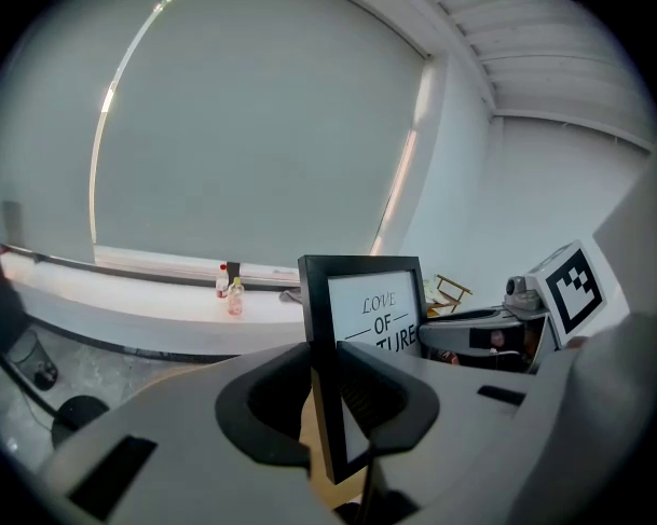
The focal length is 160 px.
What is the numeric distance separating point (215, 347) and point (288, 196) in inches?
40.07

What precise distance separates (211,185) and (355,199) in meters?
0.904

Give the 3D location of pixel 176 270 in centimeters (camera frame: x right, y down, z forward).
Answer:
(-102.2, 5.0, 85.5)

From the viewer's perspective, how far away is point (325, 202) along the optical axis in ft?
3.359

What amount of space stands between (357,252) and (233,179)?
101.2 centimetres

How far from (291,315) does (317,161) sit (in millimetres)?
986

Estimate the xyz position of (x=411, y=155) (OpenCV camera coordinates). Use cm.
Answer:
(65.7, -84.2, 107.5)

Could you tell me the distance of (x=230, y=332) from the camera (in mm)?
798

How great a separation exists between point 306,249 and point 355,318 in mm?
1001

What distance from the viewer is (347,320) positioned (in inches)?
5.34

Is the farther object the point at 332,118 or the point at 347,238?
the point at 347,238

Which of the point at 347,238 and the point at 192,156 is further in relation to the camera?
the point at 347,238

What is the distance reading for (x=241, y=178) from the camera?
0.759 metres

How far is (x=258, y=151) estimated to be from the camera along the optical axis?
2.414 ft

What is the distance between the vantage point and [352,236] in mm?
1231

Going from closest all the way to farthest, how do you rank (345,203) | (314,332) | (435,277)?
1. (314,332)
2. (345,203)
3. (435,277)

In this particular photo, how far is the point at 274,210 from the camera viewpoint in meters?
0.913

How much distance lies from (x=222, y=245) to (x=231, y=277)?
24.0 centimetres

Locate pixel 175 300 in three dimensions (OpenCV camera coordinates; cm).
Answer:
(-92.2, 22.8, 74.9)

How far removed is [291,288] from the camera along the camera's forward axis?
1.290 m

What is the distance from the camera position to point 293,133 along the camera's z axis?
2.510 feet

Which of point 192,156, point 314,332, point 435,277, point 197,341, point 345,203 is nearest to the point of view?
point 314,332
